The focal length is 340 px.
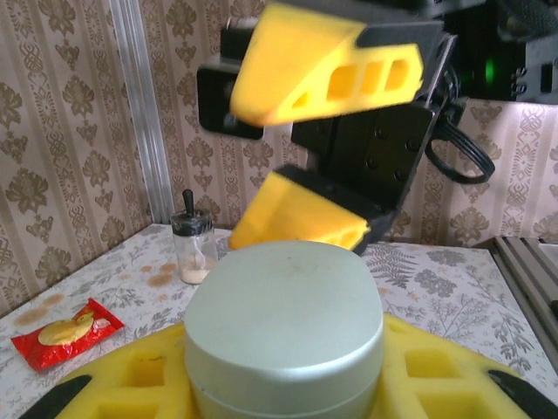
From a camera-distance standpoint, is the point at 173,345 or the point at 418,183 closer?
the point at 173,345

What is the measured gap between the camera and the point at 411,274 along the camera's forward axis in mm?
538

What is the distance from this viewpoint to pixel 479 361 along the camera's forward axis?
66 mm

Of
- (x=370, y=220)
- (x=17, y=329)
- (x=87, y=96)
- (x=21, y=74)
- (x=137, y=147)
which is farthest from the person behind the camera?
(x=137, y=147)

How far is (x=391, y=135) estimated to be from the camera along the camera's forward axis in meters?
0.15

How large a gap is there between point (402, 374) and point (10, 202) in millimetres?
624

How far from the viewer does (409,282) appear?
0.52 m

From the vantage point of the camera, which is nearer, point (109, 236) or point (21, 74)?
point (21, 74)

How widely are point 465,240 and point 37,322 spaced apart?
28.94 inches

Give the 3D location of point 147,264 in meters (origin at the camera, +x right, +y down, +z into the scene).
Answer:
(-0.245, 0.098, 0.618)

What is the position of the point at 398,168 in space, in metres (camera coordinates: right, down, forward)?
(0.053, -0.019, 0.155)

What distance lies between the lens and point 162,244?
2.266 ft

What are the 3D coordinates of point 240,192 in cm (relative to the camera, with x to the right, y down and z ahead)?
(-9.5, -4.0, 77.0)

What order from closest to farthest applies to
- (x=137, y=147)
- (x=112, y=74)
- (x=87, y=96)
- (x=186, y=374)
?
(x=186, y=374) → (x=87, y=96) → (x=112, y=74) → (x=137, y=147)

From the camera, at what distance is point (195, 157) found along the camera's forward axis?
772mm

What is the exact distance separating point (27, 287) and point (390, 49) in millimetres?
646

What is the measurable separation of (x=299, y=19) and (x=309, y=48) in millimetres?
10

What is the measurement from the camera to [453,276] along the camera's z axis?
525mm

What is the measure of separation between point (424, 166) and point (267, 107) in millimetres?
608

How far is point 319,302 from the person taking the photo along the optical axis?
0.07 meters

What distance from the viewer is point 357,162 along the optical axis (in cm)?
16.8

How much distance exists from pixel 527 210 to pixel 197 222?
583 millimetres

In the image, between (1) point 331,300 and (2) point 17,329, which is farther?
(2) point 17,329
